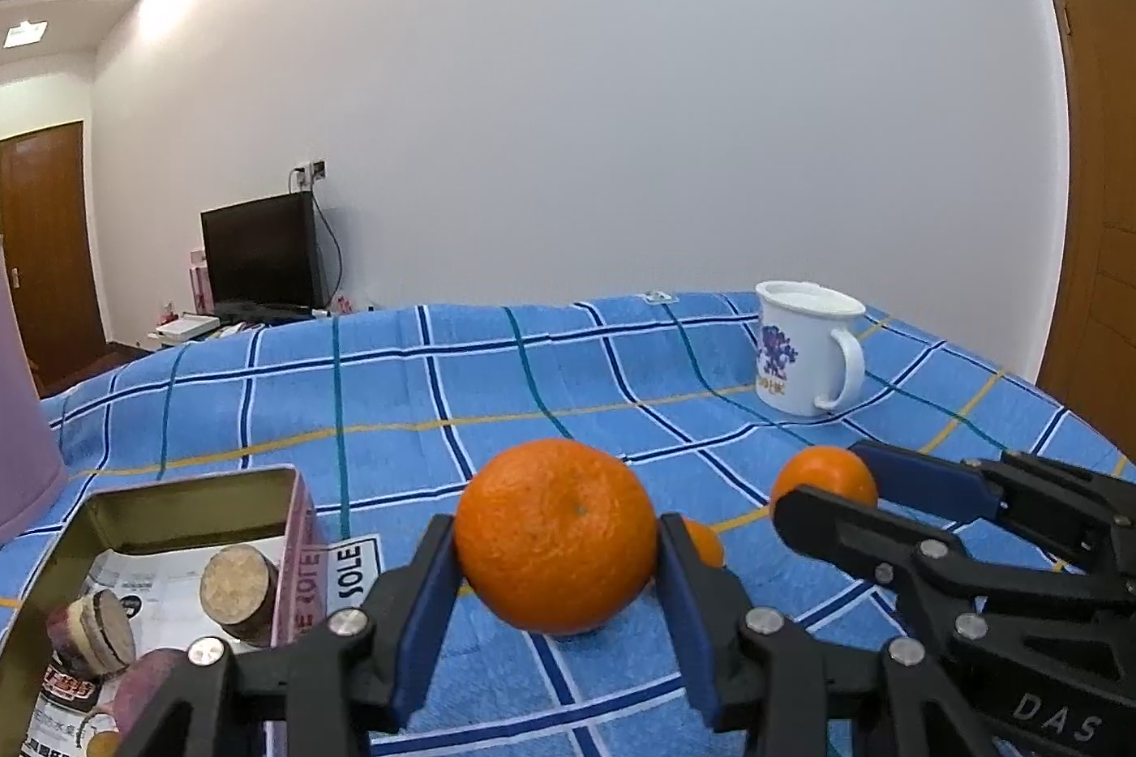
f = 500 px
### Keeping the round orange at (x=838, y=470) visible while masking the large orange at (x=555, y=528), from which side of the image should a card slide in: right or left?
a) right b) left
b

### Suppose someone pokes the round orange at (x=838, y=470) so it slides left in the picture; does it go away from the centre or toward the centre of the frame?
a) away from the centre b) toward the centre
b

